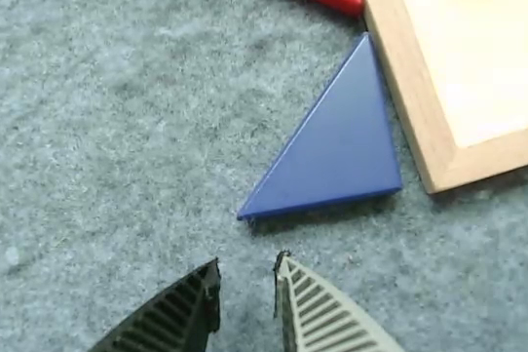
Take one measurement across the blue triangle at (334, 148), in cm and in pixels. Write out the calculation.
Actual size ≈ 3.2 cm
Edges: (301, 124), (394, 191)
Size in pixels = √((394 − 301)² + (191 − 124)²) = 115 px
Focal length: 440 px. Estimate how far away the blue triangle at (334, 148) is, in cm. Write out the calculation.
Distance = focal length × actual size ÷ size in pixels = 440 × 3.2 ÷ 115 = 12.2 cm
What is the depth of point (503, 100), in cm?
12.6
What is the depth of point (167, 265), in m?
0.140
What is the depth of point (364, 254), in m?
0.131
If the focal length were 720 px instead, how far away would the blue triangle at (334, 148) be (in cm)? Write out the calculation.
Distance = focal length × actual size ÷ size in pixels = 720 × 3.2 ÷ 115 = 20.0 cm
